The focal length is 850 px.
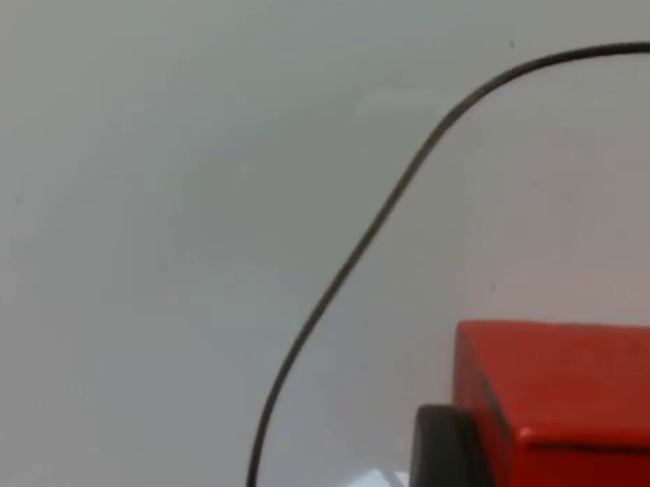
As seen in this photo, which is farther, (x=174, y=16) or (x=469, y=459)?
(x=174, y=16)

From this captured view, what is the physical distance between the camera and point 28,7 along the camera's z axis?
13.4 centimetres

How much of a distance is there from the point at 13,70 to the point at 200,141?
0.103ft

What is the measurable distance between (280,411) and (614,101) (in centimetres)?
7.2

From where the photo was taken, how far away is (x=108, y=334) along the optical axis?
0.461 ft

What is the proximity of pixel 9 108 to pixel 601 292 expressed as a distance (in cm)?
9.8

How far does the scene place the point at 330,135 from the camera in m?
0.135

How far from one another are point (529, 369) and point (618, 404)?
1.5cm

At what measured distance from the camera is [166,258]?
13.8 cm

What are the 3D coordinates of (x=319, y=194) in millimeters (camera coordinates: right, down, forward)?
(-1, -8, 136)

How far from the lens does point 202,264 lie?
138 millimetres

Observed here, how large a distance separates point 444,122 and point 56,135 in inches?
2.42

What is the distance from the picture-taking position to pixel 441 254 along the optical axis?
0.136 metres

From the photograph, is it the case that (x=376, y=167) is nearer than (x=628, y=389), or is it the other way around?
(x=628, y=389)

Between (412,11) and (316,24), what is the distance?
0.049ft

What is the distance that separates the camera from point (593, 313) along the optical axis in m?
0.136

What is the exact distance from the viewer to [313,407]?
0.461 feet

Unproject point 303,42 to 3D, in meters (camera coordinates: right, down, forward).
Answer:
(-0.003, -0.031, 0.133)

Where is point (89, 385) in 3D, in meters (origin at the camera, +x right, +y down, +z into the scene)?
(-0.039, 0.023, 0.142)

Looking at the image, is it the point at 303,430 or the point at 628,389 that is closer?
the point at 628,389

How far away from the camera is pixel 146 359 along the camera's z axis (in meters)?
0.141
